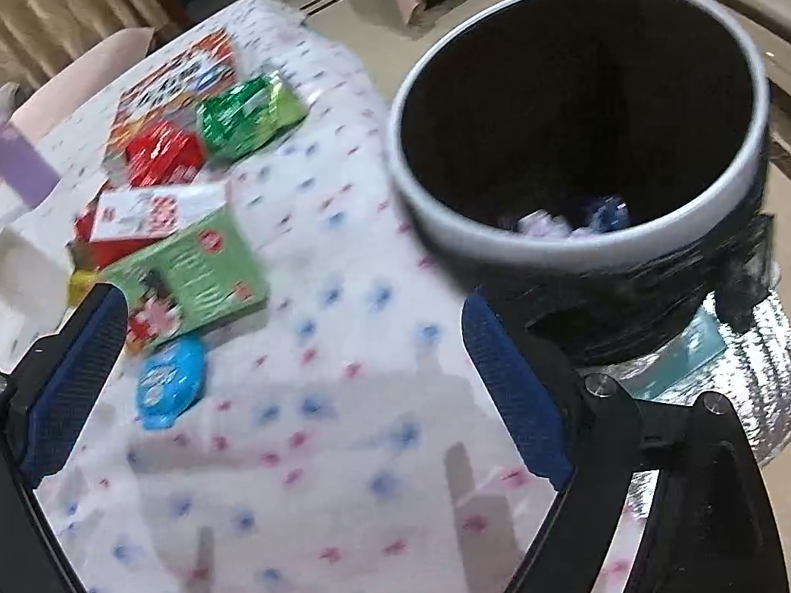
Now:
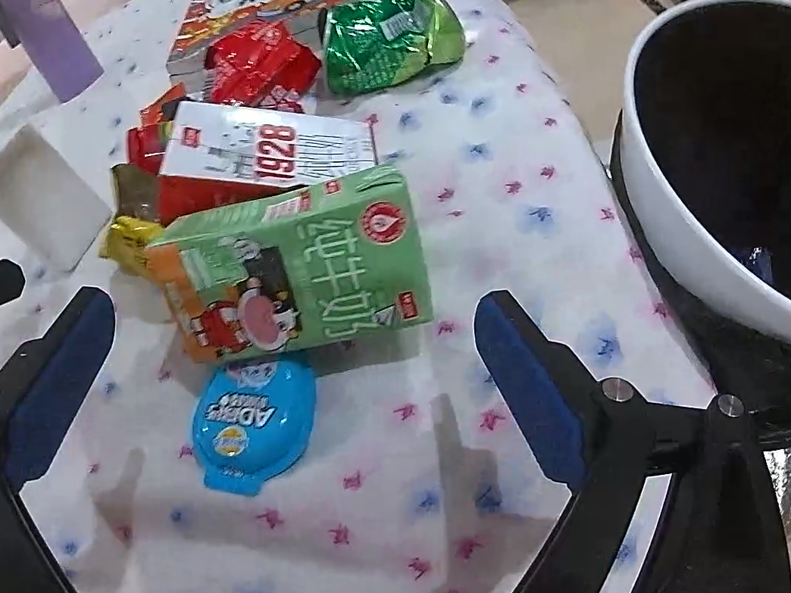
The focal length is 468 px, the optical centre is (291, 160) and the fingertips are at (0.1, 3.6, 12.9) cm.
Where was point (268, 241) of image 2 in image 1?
[150, 266]
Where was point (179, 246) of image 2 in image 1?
[105, 281]
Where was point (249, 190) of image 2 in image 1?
[146, 241]
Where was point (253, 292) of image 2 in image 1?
[152, 300]
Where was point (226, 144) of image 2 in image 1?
[132, 214]
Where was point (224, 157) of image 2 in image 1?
[130, 223]
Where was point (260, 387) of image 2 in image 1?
[169, 360]
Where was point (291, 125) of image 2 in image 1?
[175, 193]
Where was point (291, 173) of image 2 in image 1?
[173, 225]
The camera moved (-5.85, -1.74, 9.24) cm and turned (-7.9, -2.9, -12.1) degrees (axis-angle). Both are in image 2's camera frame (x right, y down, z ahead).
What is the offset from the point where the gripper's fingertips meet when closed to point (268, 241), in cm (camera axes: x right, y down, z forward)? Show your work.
Match in image 1: (150, 266)
Lens distortion: too large to triangulate
Depth by eye ≈ 14.0 cm
Right of the camera = (x - centre x) · depth / focal length = (268 - 291) · 14.0 / 468 = -0.7 cm
Down from the camera = (y - centre y) · depth / focal length = (241 - 160) · 14.0 / 468 = 2.4 cm
Offset = (right, down, depth) - fingertips = (-0.7, 2.4, 14.0) - (0.1, 3.6, 12.9) = (-0.8, -1.2, 1.1) cm
Would closing now pinch that exact spot? maybe
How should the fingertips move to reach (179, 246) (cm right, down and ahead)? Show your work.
Match in image 1: (105, 281)
Lens distortion: too large to triangulate
Depth by eye ≈ 14.3 cm
Right of the camera = (x - centre x) · depth / focal length = (179 - 291) · 14.3 / 468 = -3.4 cm
Down from the camera = (y - centre y) · depth / focal length = (246 - 160) · 14.3 / 468 = 2.6 cm
Offset = (right, down, depth) - fingertips = (-3.4, 2.6, 14.3) - (0.1, 3.6, 12.9) = (-3.5, -1.0, 1.4) cm
Would closing now pinch that exact spot? no
